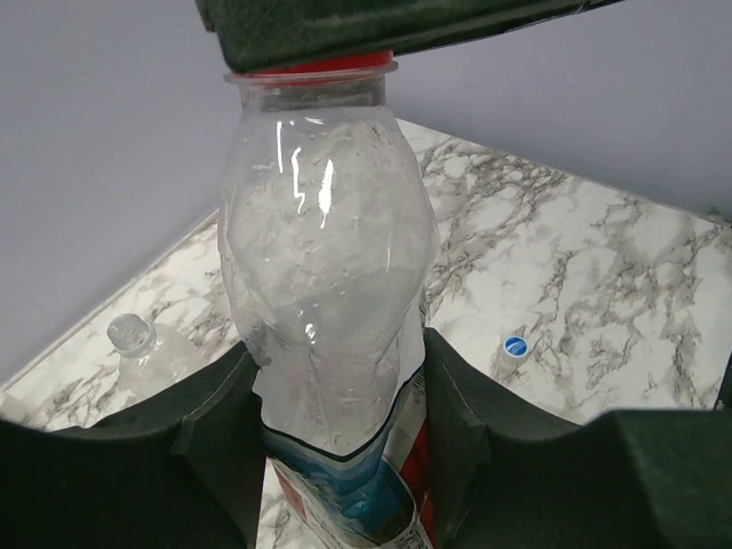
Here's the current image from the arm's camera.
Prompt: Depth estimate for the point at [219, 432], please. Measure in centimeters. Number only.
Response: 8.2

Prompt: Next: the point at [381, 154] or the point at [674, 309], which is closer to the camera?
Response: point at [381, 154]

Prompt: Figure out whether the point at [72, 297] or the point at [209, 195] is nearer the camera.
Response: point at [72, 297]

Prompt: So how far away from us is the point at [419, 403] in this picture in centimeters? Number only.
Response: 10.9

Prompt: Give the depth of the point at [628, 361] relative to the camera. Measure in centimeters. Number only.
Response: 51.3

